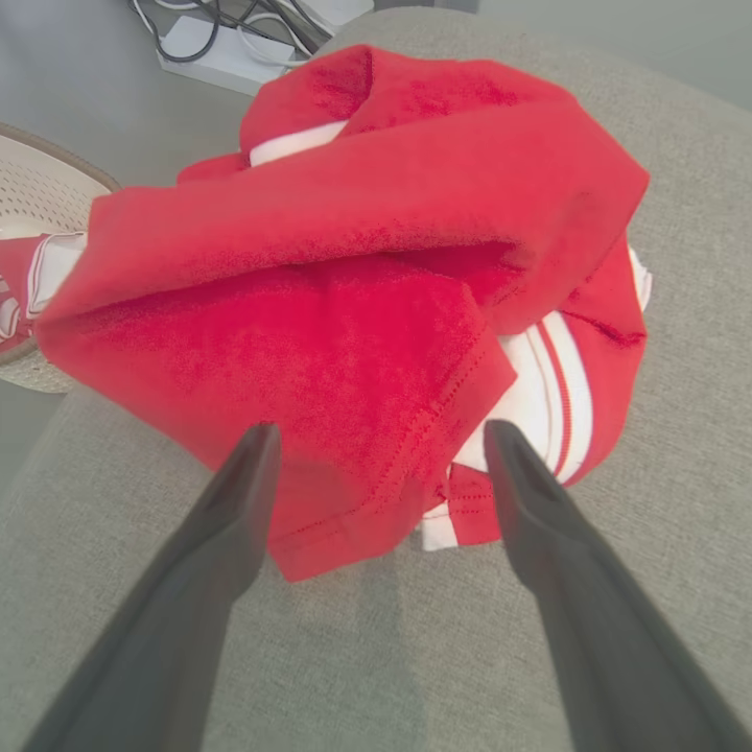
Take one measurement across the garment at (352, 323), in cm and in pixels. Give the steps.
True size ≈ 16.1 cm
Edge pixels: (179, 441), (618, 145)
Apparent size = √((618 − 179)² + (441 − 145)²) = 529 px
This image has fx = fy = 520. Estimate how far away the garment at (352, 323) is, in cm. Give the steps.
Depth = focal length × true size / apparent size = 520 × 16.1 / 529 = 15.8 cm
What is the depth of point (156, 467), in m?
0.212
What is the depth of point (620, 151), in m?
0.164
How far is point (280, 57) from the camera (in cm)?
75.6
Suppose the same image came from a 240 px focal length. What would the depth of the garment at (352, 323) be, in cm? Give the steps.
Depth = focal length × true size / apparent size = 240 × 16.1 / 529 = 7.3 cm
